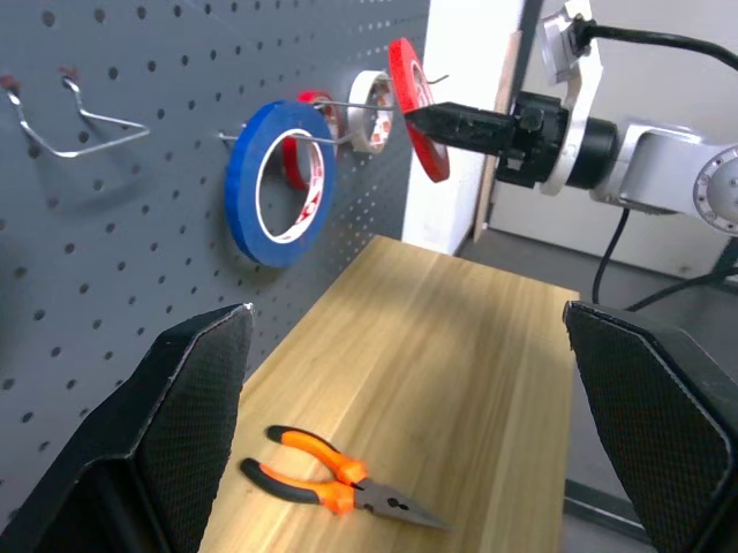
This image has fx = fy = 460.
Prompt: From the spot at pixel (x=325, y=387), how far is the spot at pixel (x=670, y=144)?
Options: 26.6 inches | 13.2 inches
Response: 13.2 inches

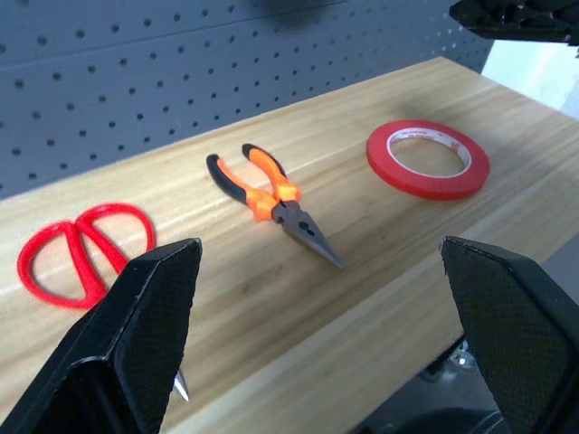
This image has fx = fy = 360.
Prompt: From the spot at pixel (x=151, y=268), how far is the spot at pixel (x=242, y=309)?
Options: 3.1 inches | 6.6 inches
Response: 6.6 inches

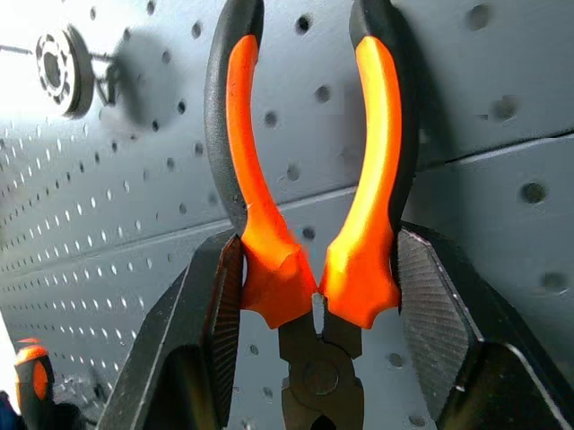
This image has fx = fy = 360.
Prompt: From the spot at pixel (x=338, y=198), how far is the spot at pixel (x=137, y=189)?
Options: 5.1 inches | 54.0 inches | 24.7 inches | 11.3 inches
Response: 5.1 inches

